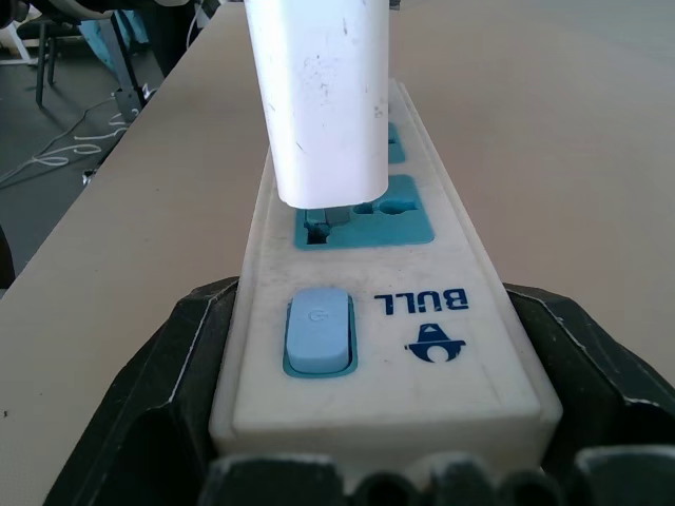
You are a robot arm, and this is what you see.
* **nearer item, the spot at <146, 121> vs the spot at <269, 319>:** spot at <269, 319>
* **point-to-point distance the white charger located at <322, 100>–the power strip located at <380, 316> (cm):** 4.1
* **sensor-to-power strip located at <380, 316> distance (cm):** 7.9
* **the spot at <406, 158> vs the white charger located at <322, 100> nearer:** white charger located at <322, 100>
